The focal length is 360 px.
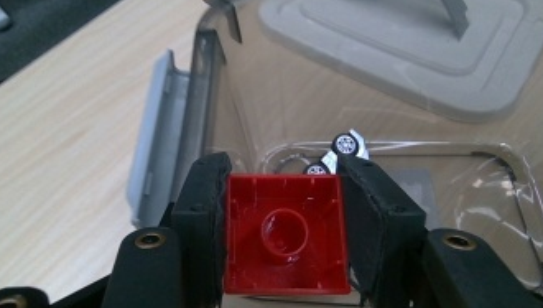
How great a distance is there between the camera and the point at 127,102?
31.7cm

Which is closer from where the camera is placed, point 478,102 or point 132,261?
point 132,261

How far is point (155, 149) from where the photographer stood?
14.9cm

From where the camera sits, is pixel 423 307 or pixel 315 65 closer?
pixel 423 307

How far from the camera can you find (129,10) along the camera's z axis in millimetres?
381

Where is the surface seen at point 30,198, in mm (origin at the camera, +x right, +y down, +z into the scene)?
(-193, 35, 273)

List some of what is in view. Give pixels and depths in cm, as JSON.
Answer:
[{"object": "red brick", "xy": [285, 234], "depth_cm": 9.6}]

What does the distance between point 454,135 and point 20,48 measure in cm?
152.2

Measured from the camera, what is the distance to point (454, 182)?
265 millimetres

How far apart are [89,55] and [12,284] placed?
8.72 inches

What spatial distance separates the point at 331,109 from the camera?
0.302 meters

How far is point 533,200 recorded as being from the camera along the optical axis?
25.6cm

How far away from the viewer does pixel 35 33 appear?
4.348 feet

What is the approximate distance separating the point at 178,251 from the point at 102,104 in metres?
0.293

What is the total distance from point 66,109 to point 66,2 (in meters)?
1.390

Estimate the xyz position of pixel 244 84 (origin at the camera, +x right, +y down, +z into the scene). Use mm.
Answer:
(-17, -41, 216)

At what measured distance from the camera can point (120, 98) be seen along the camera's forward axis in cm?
32.0

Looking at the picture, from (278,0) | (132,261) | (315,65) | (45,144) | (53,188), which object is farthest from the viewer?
(45,144)
